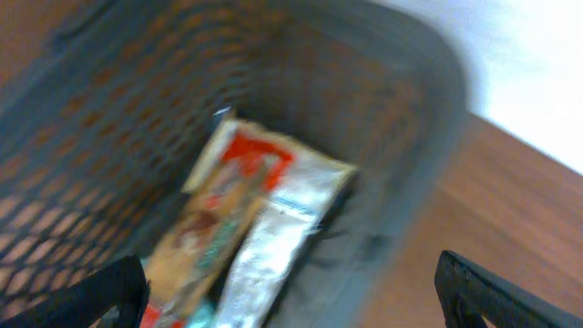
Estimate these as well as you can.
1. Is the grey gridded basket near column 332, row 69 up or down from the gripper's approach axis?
Move the gripper up.
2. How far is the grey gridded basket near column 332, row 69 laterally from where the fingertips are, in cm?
Should be 4.3 cm to the right.
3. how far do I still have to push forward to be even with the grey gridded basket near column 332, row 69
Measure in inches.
10.1 in or so.
